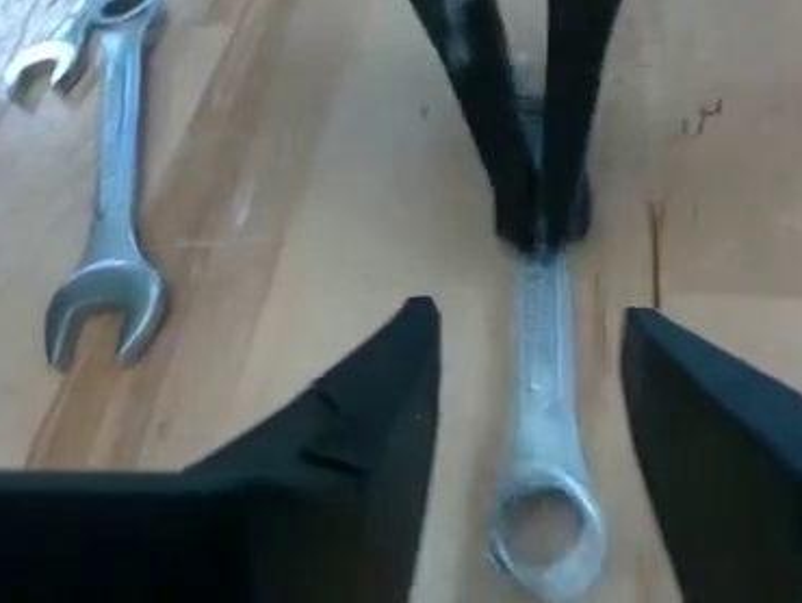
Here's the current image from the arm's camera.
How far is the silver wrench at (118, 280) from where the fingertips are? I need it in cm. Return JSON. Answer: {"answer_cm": 11.2}
